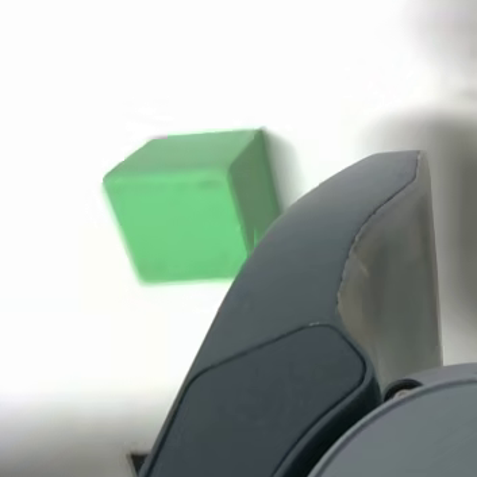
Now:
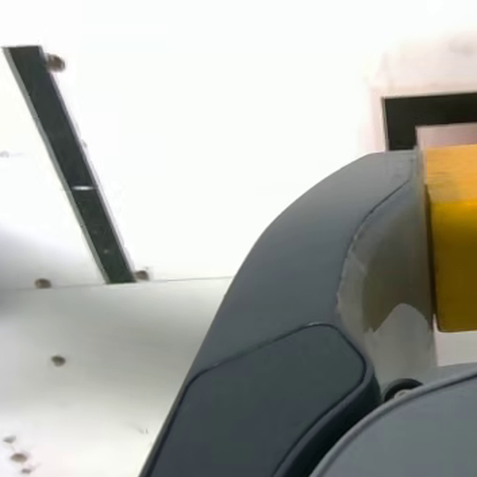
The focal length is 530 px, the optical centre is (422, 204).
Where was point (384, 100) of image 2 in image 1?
[131, 454]
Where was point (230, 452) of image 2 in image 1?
on the gripper
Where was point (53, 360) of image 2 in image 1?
out of view
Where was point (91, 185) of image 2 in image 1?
out of view
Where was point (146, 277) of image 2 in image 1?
out of view
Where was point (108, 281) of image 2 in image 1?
out of view
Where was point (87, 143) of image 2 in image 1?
out of view
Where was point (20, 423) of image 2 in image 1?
out of view
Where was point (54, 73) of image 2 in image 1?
out of view
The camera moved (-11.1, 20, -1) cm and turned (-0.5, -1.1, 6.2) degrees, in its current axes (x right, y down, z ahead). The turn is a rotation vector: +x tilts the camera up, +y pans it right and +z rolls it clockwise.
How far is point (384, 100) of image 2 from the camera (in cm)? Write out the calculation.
Match in image 1: (131, 454)
Lens distortion: small
With the camera's turn undone = (131, 454) rotated by (0.5, 1.1, -6.2) degrees = (173, 475)
Parallax in y = 475 - 100 = 375 px
Pixels from centre = 475 - 204 = 271 px
Depth = (focal length · move down - pixels from centre · move ahead) / parallax = (530 · 20 - 271 · (-1)) / 375 = (10600 - (-271)) / 375 = 10871 / 375 = 29.0 cm
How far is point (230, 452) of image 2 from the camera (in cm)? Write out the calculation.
Match in image 1: it moves with the camera, so can't triangulate
Estimated depth ≈ 6.1 cm
